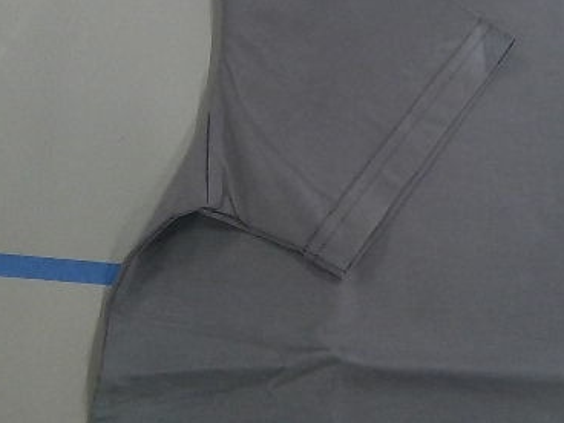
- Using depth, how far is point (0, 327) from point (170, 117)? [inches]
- Roughly 4.8in in a straight line.
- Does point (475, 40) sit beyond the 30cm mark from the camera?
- Yes
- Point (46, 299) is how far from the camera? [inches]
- About 12.9in from the camera.
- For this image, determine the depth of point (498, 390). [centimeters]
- Its depth is about 34.3cm.
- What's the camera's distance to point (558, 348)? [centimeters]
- The depth is 35.1cm.
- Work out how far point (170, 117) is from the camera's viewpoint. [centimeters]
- It's roughly 35.6cm from the lens.
